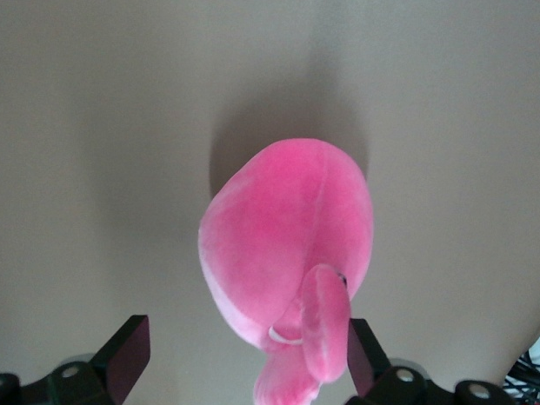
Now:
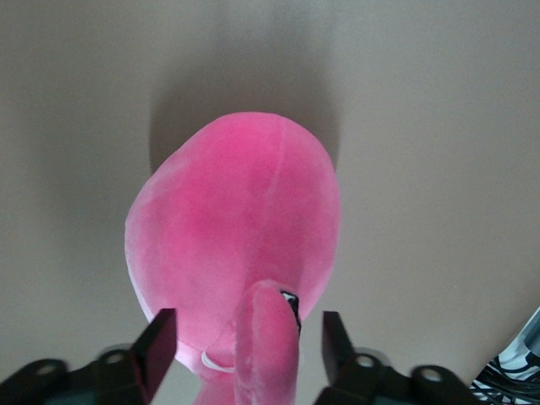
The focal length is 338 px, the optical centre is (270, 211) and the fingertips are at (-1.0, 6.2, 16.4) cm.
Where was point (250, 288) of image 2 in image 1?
[310, 270]
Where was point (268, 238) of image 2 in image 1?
[319, 235]
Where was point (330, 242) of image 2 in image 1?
[367, 238]
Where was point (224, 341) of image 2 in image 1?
[288, 316]
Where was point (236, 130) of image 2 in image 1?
[288, 154]
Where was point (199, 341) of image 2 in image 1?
[267, 318]
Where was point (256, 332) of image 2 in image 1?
[321, 297]
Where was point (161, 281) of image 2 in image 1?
[236, 272]
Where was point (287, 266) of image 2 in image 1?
[335, 256]
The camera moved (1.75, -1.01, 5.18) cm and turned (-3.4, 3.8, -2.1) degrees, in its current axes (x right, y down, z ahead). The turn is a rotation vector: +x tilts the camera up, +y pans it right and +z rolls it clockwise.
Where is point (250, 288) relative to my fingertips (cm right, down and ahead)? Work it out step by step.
Same point in image 1: (310, 270)
Lens distortion: small
Without the rotation = (310, 270) rotated by (3.4, -3.8, 2.1) degrees = (285, 250)
Shift in y = 250 - 288 = -38 px
Pixels from centre = 250 - 211 = 39 px
Depth = (focal length · move down - pixels from centre · move ahead) / shift = (338 · (-1.01) - 39 · 5.18) / (-38) = (-341.38 - 202.02) / (-38) = -543.4 / (-38) = 14.3 cm
Right of the camera = (x - centre x) · depth / focal length = (250 - 270) · 14.3 / 338 = -0.8 cm
Down from the camera = (y - centre y) · depth / focal length = (288 - 211) · 14.3 / 338 = 3.3 cm
From the fingertips = (right, down, depth) - fingertips = (-0.8, 3.3, 14.3) - (-1.0, 6.2, 16.4) = (0.2, -2.9, -2.1) cm
Between the fingers? no
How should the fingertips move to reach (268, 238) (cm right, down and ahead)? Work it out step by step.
Same point in image 1: (319, 235)
Lens distortion: small
Without the rotation = (319, 235) rotated by (3.4, -3.8, 2.1) degrees = (296, 216)
Shift in x = 296 - 268 = 28 px
Pixels from centre = 296 - 270 = 26 px
Depth = (focal length · move right - pixels from centre · move ahead) / shift = (338 · 1.75 - 26 · 5.18) / 28 = (591.5 - 134.68) / 28 = 456.82 / 28 = 16.3 cm
Right of the camera = (x - centre x) · depth / focal length = (268 - 270) · 16.3 / 338 = -0.1 cm
Down from the camera = (y - centre y) · depth / focal length = (238 - 211) · 16.3 / 338 = 1.3 cm
From the fingertips = (right, down, depth) - fingertips = (-0.1, 1.3, 16.3) - (-1.0, 6.2, 16.4) = (0.9, -4.9, -0.1) cm
Between the fingers? no
